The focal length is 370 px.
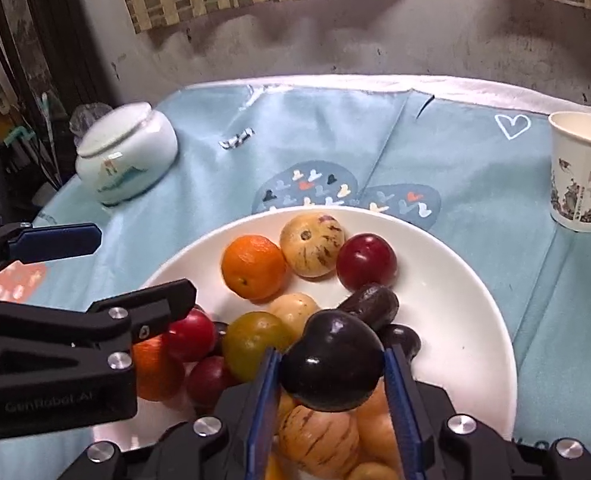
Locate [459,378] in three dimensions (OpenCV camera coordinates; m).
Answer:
(0.089, 0.076, 0.176)

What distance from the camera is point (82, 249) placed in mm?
186

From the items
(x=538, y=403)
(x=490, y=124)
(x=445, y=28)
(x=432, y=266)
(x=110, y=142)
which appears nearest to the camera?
(x=538, y=403)

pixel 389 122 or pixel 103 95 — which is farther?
pixel 103 95

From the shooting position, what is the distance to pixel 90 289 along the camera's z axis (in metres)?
0.31

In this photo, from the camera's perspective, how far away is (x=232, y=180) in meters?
0.37

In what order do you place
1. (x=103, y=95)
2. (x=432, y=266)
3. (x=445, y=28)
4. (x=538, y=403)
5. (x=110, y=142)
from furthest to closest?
(x=103, y=95) > (x=445, y=28) > (x=110, y=142) > (x=432, y=266) > (x=538, y=403)

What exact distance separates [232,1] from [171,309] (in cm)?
102.1

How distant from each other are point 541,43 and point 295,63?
2.238 ft

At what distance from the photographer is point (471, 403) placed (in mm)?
160

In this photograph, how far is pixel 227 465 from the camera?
2.56 inches

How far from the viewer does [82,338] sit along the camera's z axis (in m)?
0.09

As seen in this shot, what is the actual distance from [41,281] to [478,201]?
46.1cm

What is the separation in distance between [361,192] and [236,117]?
0.822ft

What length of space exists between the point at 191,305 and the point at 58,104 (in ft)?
5.28

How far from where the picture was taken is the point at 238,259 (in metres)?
0.24

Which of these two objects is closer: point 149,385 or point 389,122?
point 149,385

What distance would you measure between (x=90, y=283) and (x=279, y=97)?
13.58 inches

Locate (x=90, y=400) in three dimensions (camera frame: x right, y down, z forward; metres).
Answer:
(-0.061, 0.045, 0.087)

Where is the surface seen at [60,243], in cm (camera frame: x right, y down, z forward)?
(-13.0, 0.0, 17.1)

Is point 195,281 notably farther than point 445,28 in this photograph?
No

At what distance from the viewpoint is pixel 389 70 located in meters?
0.90

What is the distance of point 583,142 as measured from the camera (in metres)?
0.18
